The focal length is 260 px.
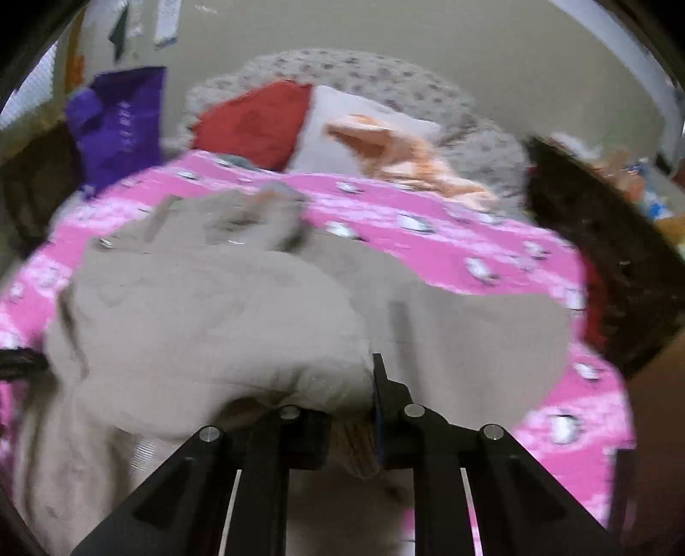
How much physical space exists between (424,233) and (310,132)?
51.3cm

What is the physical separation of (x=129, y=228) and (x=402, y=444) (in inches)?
13.77

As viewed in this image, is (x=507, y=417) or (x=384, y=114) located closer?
(x=507, y=417)

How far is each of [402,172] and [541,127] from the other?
34.39 inches

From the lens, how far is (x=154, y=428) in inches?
3.83

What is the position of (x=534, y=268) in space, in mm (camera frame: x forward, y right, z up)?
(369, 321, 43)

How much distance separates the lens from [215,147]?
63.0 cm

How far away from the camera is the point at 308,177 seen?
43.9cm

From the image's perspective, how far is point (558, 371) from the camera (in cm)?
22.2

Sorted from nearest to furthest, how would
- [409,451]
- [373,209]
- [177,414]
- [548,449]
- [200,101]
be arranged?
1. [409,451]
2. [177,414]
3. [548,449]
4. [373,209]
5. [200,101]

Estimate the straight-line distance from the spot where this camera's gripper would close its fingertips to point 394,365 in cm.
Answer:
6.9

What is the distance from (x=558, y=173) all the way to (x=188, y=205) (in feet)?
3.639

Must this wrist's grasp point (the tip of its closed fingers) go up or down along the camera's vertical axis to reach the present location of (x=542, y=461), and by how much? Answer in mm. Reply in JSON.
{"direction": "down", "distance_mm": 147}

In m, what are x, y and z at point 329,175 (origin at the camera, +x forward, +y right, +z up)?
(0.456, -0.033, 0.221)

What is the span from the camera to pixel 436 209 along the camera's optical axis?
40.6cm

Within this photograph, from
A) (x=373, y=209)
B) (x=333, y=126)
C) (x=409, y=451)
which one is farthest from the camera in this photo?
(x=333, y=126)

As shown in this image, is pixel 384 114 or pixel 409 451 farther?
pixel 384 114

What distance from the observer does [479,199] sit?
0.526 meters

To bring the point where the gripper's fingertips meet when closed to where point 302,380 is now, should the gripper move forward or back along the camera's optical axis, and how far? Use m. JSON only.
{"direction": "back", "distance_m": 0.031}

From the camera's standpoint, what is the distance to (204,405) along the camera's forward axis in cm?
9.9

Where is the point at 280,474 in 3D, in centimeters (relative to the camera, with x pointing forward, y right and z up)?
(5.4, -1.7, -4.7)

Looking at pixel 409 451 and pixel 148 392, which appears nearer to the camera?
pixel 409 451

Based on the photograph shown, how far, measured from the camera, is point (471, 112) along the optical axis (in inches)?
25.69

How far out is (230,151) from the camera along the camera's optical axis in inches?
25.05

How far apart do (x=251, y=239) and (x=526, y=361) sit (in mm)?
318

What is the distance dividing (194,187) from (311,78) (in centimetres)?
63.5

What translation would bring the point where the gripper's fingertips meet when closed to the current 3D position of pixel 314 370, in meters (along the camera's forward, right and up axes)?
(-0.029, -0.014, 0.006)
